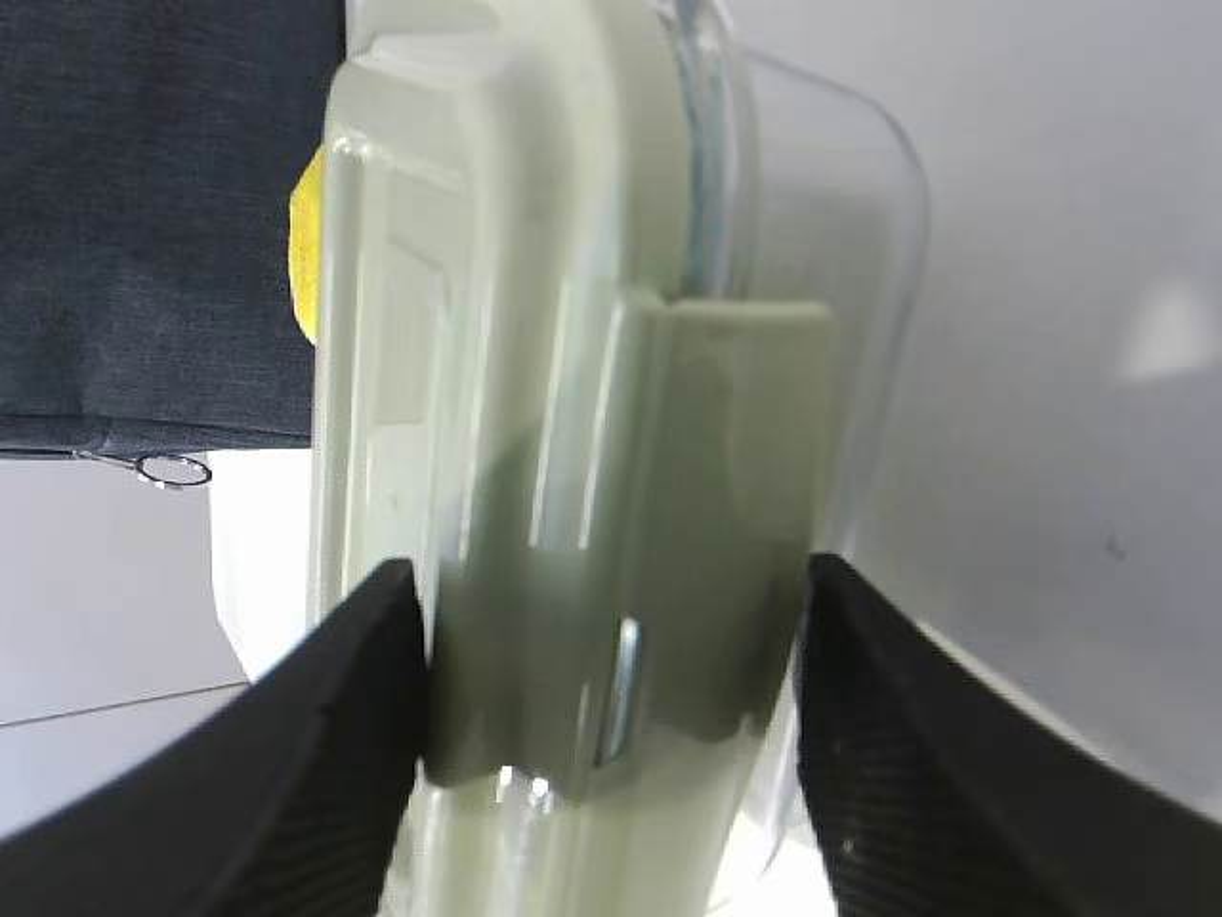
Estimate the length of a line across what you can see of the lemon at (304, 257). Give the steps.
Real size ≈ 4.5 cm
Opposite edges: (303, 333), (306, 167)
Apparent size = √((306 − 303)² + (333 − 167)²) = 166 px
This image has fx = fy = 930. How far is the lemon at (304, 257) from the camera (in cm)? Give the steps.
Distance from the camera = focal length × real size / apparent size = 930 × 4.5 / 166 = 25.2 cm
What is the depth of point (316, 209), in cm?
24.9
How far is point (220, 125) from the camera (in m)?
0.331
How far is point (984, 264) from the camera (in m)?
0.114
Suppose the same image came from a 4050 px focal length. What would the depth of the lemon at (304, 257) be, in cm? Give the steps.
Distance from the camera = focal length × real size / apparent size = 4050 × 4.5 / 166 = 109.8 cm
